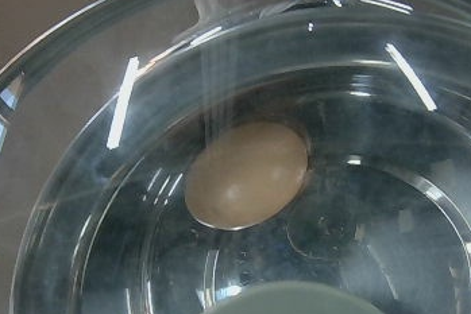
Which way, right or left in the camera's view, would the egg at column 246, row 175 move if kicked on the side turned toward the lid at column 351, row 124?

Left

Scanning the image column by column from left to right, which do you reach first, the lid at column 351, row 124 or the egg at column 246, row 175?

The egg

